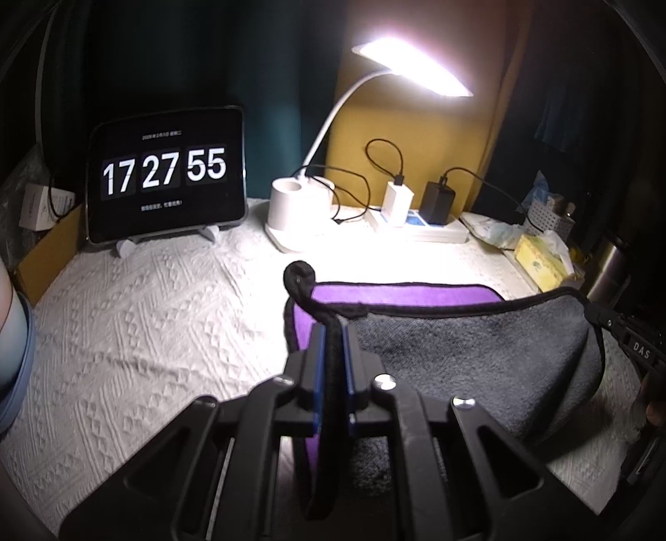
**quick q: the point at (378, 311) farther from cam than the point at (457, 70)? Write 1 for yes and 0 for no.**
0

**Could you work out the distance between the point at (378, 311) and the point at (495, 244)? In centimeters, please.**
38.8

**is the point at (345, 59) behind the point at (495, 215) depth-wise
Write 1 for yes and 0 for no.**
0

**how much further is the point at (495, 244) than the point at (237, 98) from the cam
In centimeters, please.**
9.4

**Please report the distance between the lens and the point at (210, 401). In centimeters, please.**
6.5

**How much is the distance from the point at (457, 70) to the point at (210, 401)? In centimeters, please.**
46.1

